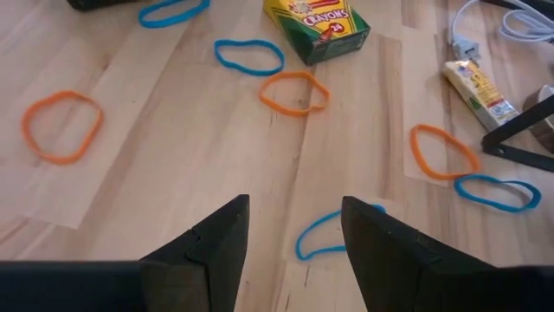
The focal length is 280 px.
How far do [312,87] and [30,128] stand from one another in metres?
0.235

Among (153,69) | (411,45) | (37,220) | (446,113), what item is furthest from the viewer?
(411,45)

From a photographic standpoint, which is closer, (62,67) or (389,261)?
(389,261)

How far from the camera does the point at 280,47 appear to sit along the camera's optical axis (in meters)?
0.289

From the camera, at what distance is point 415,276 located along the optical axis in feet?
0.197

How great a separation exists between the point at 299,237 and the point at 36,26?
304 millimetres

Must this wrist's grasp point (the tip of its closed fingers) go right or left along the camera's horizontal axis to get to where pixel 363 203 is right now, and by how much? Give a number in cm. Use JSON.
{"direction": "right", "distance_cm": 2.0}

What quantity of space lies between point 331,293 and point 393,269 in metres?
0.140

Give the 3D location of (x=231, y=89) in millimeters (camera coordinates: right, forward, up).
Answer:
(-40, 256, 62)

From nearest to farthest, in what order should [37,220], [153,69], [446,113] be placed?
[37,220], [153,69], [446,113]

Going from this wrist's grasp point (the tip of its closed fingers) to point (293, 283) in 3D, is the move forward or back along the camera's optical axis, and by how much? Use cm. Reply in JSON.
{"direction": "forward", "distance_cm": 8.2}

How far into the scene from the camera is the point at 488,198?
0.246 meters

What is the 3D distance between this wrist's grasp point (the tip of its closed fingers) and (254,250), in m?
0.103

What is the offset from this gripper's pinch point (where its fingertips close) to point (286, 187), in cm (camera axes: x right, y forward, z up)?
(-0.1, 11.3, -0.5)

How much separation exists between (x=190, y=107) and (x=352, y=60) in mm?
176

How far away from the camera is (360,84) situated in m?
0.283

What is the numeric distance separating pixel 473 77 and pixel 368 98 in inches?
4.49

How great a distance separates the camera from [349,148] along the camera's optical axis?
0.247m

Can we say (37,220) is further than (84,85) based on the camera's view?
No

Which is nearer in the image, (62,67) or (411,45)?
(62,67)

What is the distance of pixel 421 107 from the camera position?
28.2cm

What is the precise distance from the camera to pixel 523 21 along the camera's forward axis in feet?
1.173

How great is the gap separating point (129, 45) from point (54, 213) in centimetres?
16.2

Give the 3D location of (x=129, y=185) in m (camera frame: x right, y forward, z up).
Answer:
(-0.107, 0.205, -0.021)

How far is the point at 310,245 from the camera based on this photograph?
20.4 centimetres

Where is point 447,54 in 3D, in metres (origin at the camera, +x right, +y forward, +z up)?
(0.202, 0.326, 0.121)

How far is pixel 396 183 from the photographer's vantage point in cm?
23.8
